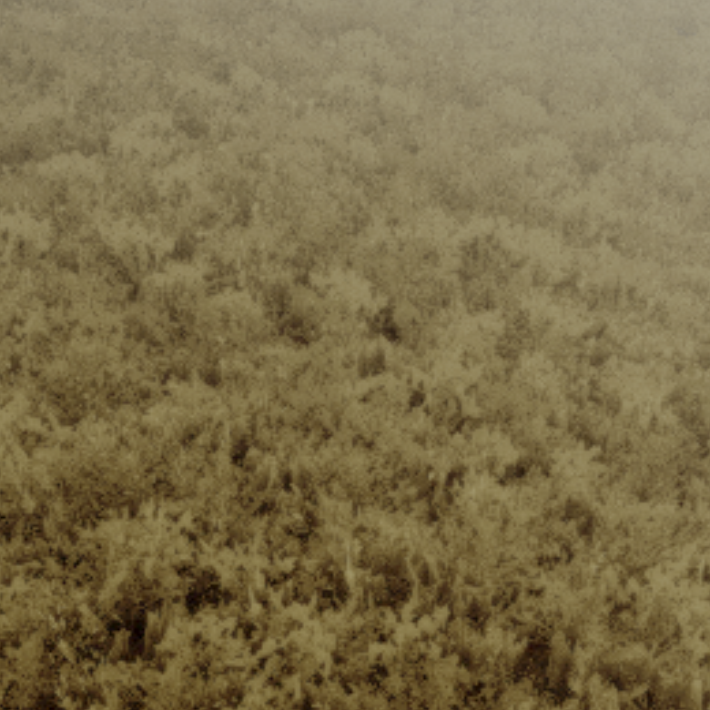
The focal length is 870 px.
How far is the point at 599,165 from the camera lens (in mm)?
10714

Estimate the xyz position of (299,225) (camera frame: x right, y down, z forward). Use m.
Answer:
(-0.47, -1.19, 8.56)

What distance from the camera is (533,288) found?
7398 millimetres

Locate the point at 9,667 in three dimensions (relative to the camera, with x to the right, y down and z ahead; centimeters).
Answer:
(-173, 161, 460)

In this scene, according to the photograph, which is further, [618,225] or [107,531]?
[618,225]

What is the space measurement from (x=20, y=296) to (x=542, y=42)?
965 cm

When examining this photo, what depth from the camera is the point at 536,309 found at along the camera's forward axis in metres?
7.18

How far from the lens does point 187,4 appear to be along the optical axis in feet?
43.4

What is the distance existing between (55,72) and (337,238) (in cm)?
455

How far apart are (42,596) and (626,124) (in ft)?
29.3

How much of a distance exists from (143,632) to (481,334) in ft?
10.6

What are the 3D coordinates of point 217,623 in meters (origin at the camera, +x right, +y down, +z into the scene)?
(-0.74, 1.50, 4.86)

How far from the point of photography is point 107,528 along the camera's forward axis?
4858 millimetres

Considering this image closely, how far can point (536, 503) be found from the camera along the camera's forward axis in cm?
545

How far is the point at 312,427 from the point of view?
6144 millimetres

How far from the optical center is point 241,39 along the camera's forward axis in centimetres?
1259

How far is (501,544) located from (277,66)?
805cm

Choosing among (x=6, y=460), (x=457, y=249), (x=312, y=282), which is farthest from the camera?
(x=457, y=249)

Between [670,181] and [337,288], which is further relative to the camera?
[670,181]

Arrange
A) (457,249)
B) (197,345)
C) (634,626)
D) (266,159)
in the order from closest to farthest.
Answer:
(634,626) → (197,345) → (457,249) → (266,159)

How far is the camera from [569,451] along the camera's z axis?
5.94m

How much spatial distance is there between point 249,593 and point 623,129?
827 centimetres

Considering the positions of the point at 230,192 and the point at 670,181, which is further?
the point at 670,181
